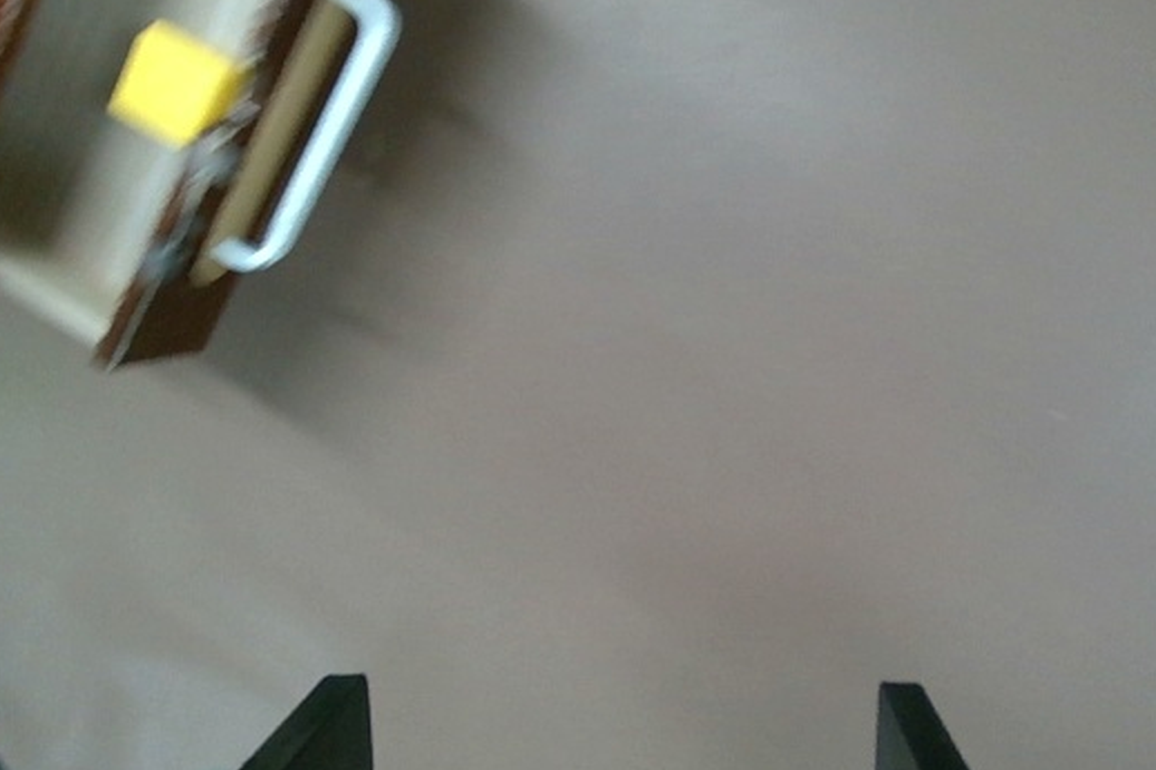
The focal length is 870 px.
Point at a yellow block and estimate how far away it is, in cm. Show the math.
Pixel: (179, 85)
Edges: (126, 62), (226, 112)
Size in the image = sqrt((226 - 126)**2 + (112 - 62)**2) = 112 px
Actual size ~ 6.2 cm
Depth = focal length * actual size / size in the image = 870 * 6.2 / 112 = 48.2 cm
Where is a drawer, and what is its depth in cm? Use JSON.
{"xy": [99, 219], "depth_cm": 52.6}
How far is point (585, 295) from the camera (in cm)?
62.0
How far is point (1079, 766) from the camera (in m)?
0.61
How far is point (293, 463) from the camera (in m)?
0.67
